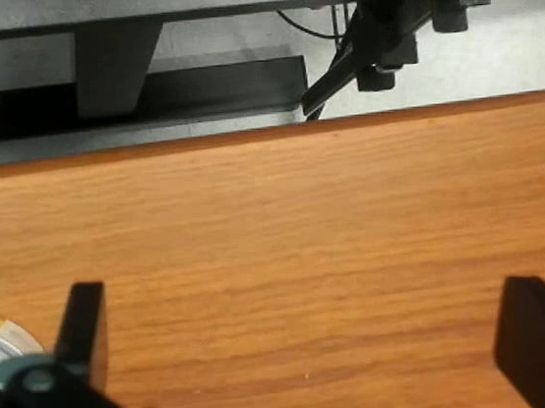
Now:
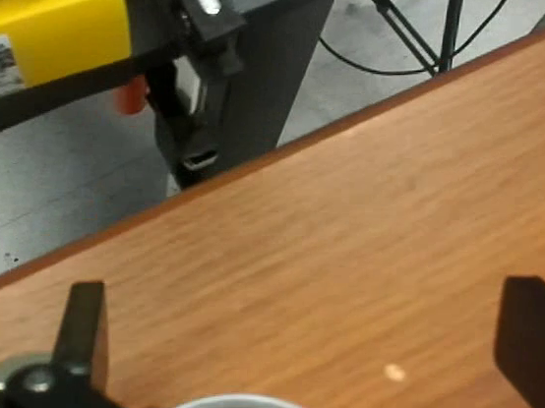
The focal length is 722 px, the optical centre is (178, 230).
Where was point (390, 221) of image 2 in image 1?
out of view
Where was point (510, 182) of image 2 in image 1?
[73, 258]
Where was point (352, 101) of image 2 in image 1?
[272, 39]
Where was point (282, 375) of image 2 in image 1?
out of view
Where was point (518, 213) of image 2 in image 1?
[69, 284]
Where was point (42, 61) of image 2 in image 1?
out of view
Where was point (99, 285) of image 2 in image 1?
on the gripper
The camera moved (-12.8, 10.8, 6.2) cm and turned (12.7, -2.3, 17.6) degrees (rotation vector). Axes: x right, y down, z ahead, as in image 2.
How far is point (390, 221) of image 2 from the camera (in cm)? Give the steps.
In image 1: out of view, so can't triangulate
Estimated depth ≈ 23.6 cm
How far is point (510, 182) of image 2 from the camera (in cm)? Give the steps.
In image 1: (73, 258)
Lens distortion: small
Corrected for the turn = (73, 258) rotated by (-12.7, 2.3, -17.6) degrees = (137, 447)
Disparity in x = 137 - 510 = -373 px
Pixels from centre = 137 - 178 = -41 px
Depth = (focal length · move right - pixels from centre · move ahead) / disparity = (722 · (-12.8) - (-41) · 6.2) / (-373) = (-9241.6 - (-254.2)) / (-373) = -8987.4 / (-373) = 24.1 cm
